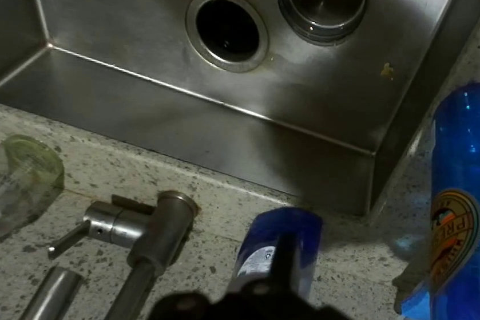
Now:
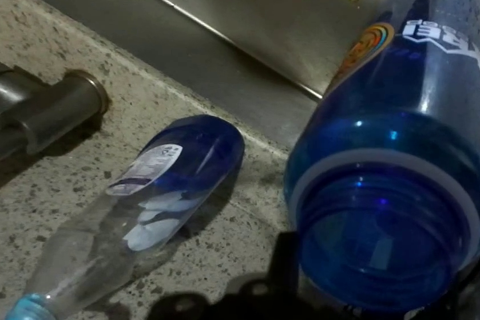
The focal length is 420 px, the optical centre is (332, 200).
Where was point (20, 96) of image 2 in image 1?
[138, 231]
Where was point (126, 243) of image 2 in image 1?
out of view
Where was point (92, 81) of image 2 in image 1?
[180, 196]
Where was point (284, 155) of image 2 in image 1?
[357, 224]
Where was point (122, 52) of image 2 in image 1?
[205, 172]
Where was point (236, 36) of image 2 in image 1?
[284, 118]
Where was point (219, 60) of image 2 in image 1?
[277, 146]
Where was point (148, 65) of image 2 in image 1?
[227, 176]
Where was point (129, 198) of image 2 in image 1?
hidden
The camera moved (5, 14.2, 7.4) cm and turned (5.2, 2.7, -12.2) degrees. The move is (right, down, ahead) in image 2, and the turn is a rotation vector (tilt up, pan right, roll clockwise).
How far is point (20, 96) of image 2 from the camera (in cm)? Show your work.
Same point in image 1: (138, 231)
Lens distortion: small
With the camera's turn undone = (138, 231) rotated by (-5.2, -2.7, 12.2) degrees = (106, 225)
Disparity in y = 225 - 96 = 129 px
Pixels from centre = 225 - 200 = 25 px
Depth = (focal length * move down - pixels from centre * move ahead) / disparity = (420 * 14.2 - 25 * 7.4) / 129 = (5964 - 185) / 129 = 5779 / 129 = 44.8 cm
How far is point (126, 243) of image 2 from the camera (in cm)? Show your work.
Same point in image 1: out of view, so can't triangulate
Depth ~ 37.6 cm
